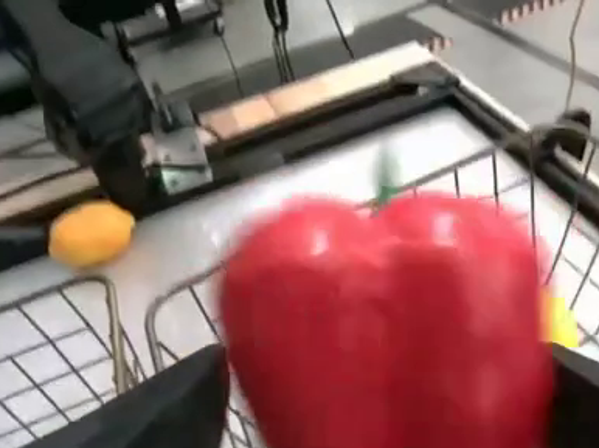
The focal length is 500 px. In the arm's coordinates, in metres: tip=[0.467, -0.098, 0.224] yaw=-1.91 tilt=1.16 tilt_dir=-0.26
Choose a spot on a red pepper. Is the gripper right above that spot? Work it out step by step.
Red pepper: pixel (387, 368)
Spot straight below the gripper: (386, 369)
Gap right in the picture: about 0.001 m
Gap up in the picture: about -0.012 m
Picture right, in the arm's axes = (cos(yaw), sin(yaw)) = (cos(-1.91), sin(-1.91)) = (-0.333, -0.943)
Picture up, in the arm's axes = (-sin(yaw), cos(yaw)) = (0.943, -0.333)
Move = gap right * picture right + gap up * picture up = 0.001 * (-0.333, -0.943) + (-0.012) * (0.943, -0.333) = (-0.012, 0.003) m
Goal = tip + move = (0.467, -0.098) + (-0.012, 0.003) = (0.455, -0.095) m
Length of the move = sqrt((-0.012)^2 + 0.003^2) = 0.012 m
Lined up (within 0.02 m)? 0.012 < 0.02, so yes
